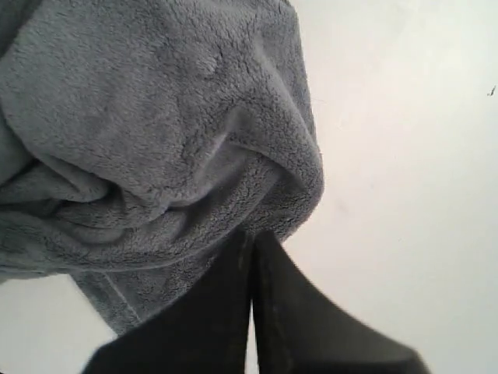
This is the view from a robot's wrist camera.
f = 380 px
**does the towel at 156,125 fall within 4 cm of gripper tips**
no

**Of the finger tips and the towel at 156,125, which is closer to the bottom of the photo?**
the finger tips

